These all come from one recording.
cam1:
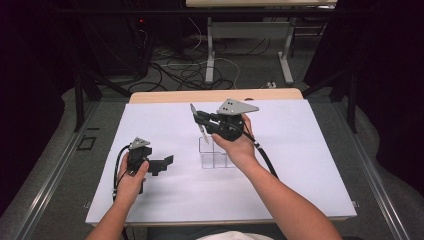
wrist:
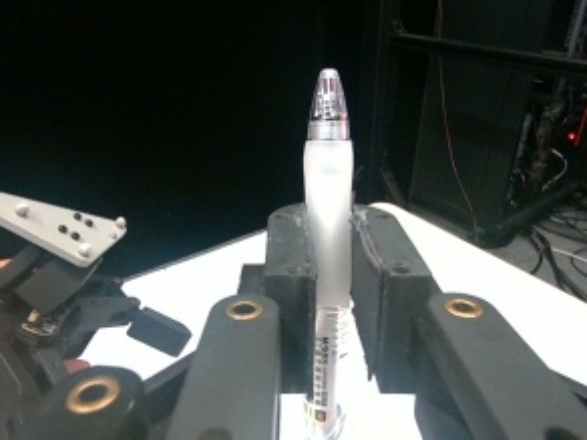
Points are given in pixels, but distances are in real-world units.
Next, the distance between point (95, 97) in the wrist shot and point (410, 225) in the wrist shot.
0.51 meters or so.
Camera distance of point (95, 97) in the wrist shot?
Approximately 0.67 meters.
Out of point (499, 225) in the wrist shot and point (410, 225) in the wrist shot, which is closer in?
point (410, 225) in the wrist shot
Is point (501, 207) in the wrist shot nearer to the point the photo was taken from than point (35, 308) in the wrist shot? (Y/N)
N
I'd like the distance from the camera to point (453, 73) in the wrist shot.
The camera is 1.54 meters from point (453, 73) in the wrist shot.
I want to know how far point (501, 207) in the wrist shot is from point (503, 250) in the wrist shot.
Roughly 0.17 meters.
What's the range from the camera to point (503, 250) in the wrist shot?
It's roughly 1.68 meters from the lens.
